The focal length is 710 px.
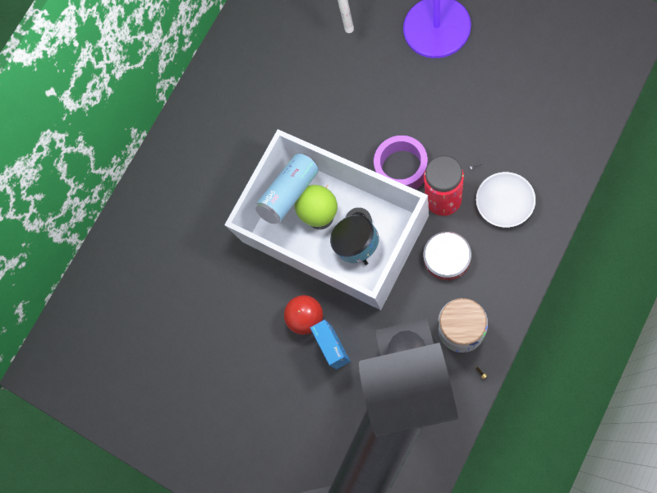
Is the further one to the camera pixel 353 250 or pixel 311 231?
pixel 311 231

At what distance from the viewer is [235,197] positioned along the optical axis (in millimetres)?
1393

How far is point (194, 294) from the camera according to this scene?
135.6cm

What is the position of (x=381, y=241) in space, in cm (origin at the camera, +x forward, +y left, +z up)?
(132.2, -9.9, 0.8)

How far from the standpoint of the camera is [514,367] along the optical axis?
1.836 meters

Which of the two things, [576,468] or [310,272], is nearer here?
[310,272]

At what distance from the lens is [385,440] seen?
27.88 inches

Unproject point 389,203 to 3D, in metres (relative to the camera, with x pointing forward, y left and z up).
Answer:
(1.338, -0.116, 0.082)

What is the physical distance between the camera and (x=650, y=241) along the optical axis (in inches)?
73.31

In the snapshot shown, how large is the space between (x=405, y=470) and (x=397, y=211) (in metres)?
0.466

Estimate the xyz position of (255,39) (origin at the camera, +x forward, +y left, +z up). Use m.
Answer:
(1.476, 0.152, 0.433)

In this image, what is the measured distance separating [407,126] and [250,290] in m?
0.438

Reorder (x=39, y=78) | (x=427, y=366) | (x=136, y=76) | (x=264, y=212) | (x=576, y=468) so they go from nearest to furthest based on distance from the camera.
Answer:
(x=427, y=366) → (x=39, y=78) → (x=264, y=212) → (x=136, y=76) → (x=576, y=468)

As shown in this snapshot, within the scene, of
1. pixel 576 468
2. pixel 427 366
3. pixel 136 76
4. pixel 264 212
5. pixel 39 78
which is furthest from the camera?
pixel 576 468

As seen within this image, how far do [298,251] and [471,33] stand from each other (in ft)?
1.822

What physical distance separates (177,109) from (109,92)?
0.636ft

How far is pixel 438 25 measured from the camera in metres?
1.393

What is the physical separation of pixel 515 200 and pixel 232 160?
555 mm

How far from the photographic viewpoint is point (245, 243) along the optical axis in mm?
1363

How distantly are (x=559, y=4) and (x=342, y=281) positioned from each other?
0.714 m

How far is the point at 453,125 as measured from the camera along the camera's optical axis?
4.463 feet

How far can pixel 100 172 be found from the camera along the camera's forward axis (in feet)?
4.502

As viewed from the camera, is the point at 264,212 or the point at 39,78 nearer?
the point at 39,78
